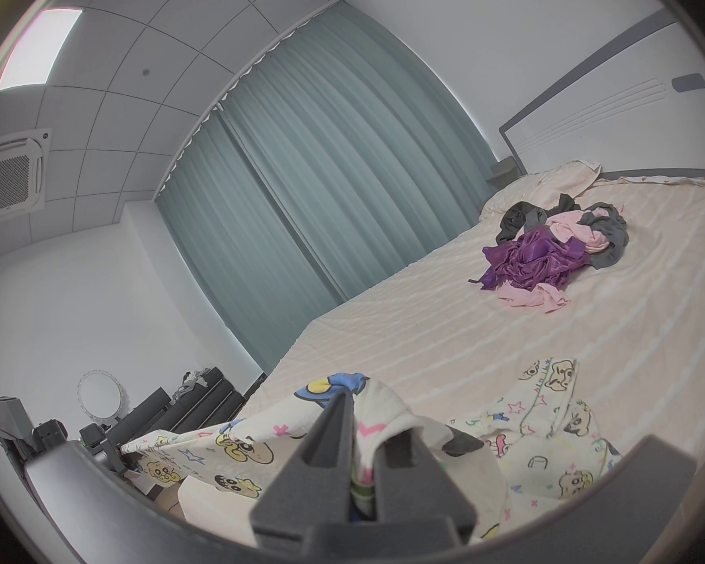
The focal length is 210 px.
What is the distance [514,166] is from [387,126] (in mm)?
985

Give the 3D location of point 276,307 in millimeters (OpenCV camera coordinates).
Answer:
(-789, 266, 2089)

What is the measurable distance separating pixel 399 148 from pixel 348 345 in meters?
1.466

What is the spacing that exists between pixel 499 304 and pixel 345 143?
161.7 centimetres

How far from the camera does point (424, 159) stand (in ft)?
4.612

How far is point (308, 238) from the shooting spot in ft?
5.882

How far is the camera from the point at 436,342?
0.504 m

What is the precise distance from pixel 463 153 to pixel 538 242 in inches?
57.13

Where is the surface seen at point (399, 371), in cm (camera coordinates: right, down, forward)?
(11.8, 22.5, 49.7)

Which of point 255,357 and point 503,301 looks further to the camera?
point 255,357

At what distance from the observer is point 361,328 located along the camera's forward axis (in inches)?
36.04

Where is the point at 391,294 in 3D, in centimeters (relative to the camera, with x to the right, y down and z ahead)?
(20.7, 6.6, 110.5)

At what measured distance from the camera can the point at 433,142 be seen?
1381 mm

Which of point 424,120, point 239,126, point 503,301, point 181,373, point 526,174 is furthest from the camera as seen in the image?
point 181,373

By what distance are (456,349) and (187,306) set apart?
270.4 cm

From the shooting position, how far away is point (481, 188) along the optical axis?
1.462 metres

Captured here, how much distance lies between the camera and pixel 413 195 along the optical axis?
4.941ft

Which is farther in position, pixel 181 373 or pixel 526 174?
pixel 181 373

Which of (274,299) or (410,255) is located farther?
(274,299)

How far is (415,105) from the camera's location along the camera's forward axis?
51.76 inches

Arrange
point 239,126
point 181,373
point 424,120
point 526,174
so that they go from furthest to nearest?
point 181,373
point 239,126
point 424,120
point 526,174

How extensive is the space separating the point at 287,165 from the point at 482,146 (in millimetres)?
1651

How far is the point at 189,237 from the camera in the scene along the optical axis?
2113 mm
